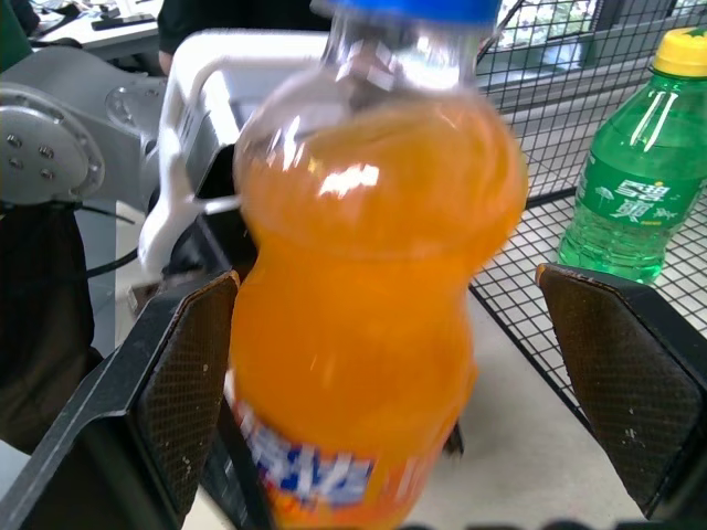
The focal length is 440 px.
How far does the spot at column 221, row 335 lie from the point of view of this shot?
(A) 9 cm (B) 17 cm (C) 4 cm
(A) 9 cm
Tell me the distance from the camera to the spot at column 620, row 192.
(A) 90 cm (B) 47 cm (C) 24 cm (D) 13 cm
(C) 24 cm
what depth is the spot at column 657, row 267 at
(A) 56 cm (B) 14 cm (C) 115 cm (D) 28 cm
(D) 28 cm
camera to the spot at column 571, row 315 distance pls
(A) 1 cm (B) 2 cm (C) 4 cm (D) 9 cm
(D) 9 cm
